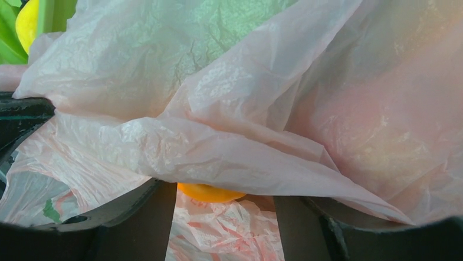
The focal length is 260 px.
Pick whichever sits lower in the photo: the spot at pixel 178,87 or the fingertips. the fingertips
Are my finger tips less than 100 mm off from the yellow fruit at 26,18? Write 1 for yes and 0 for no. 0
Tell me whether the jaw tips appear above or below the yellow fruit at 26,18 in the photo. below
